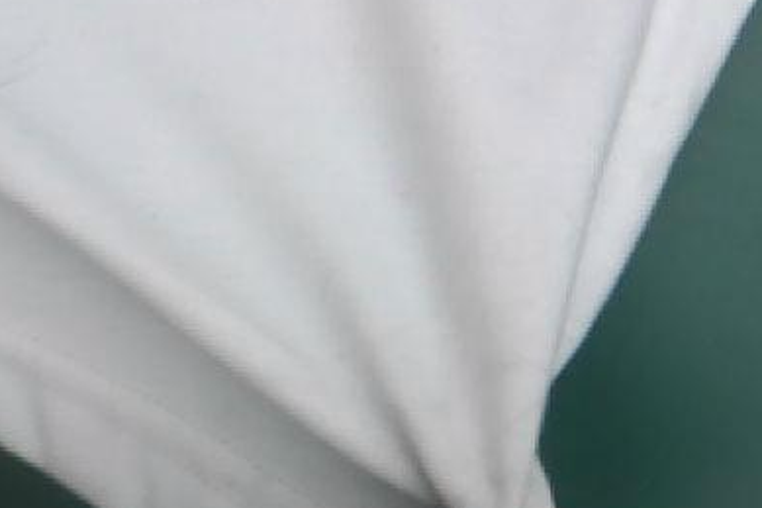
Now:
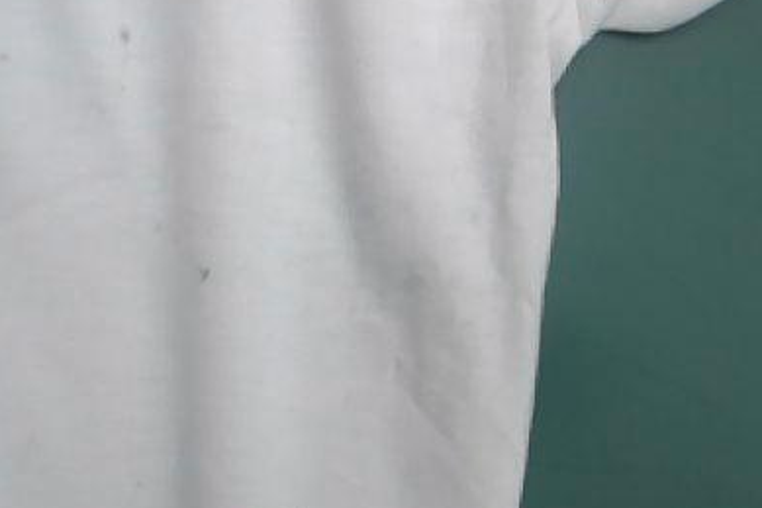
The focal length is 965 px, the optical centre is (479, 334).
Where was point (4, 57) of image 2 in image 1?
out of view
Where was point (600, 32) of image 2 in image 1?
out of view
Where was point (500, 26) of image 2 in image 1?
out of view
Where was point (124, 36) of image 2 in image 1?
out of view
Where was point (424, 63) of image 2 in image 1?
out of view
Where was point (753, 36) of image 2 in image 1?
out of view
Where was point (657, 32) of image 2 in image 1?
out of view
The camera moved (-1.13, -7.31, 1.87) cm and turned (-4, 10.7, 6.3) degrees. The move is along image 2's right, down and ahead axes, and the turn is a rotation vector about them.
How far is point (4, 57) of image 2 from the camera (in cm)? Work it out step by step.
Match in image 1: out of view, so can't triangulate
Estimated depth ≈ 21.0 cm
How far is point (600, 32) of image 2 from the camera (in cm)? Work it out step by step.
Match in image 1: out of view, so can't triangulate
Estimated depth ≈ 22.5 cm
